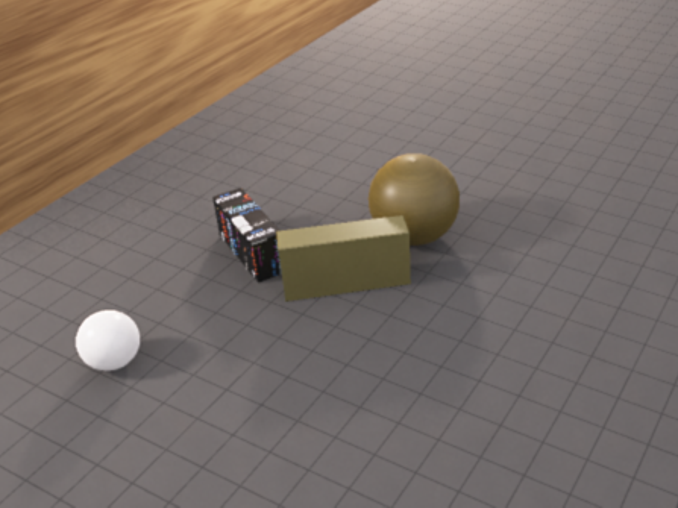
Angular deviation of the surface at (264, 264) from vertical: 1°
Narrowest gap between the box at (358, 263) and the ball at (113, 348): 10.6 cm
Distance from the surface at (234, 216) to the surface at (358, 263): 10.9 cm
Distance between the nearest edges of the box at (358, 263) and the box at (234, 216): 1.0 cm
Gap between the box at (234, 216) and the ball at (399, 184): 7.2 cm
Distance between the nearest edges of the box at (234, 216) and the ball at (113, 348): 10.0 cm
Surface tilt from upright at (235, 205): 90°
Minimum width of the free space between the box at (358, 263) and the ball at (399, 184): 0.4 cm
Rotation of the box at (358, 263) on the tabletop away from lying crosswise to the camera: 7°
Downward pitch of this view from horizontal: 37°
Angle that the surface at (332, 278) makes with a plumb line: 0°
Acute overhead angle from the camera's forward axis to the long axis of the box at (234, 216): 26°
